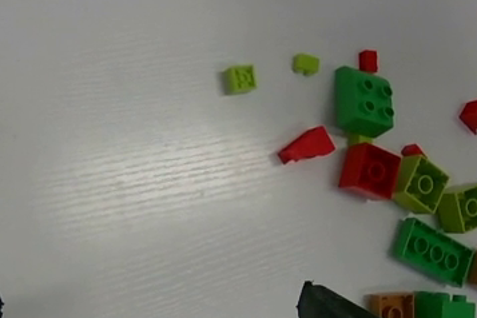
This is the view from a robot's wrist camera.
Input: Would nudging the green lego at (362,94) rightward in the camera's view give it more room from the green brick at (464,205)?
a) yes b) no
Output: b)
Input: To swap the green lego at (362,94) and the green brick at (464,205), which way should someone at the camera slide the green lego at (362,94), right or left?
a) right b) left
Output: a)
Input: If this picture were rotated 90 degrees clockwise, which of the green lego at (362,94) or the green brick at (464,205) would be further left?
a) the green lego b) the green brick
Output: b)
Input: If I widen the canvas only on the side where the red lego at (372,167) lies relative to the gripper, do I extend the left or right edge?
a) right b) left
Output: a)
